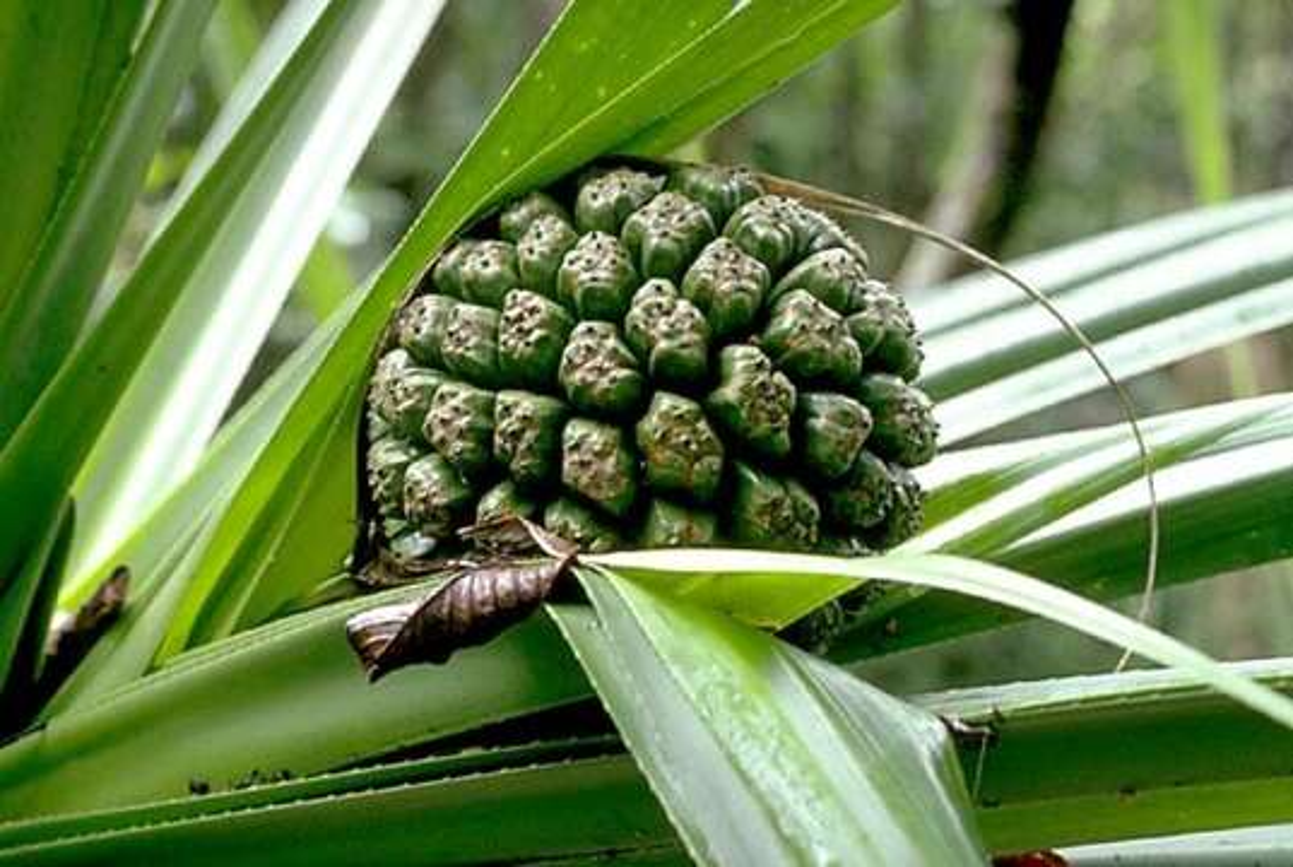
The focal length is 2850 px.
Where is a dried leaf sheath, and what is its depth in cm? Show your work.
Location: (453, 615)
Endpoints: (357, 653), (571, 559)
Size in the image = √((571 - 357)² + (653 - 559)²) = 234 px
Physical size ≈ 7.0 cm
Depth = focal length · physical size / size in the image = 2850 · 7.0 / 234 = 85.3 cm
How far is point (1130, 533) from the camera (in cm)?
101.2
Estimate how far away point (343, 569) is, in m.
0.988
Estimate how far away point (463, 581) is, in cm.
85.3
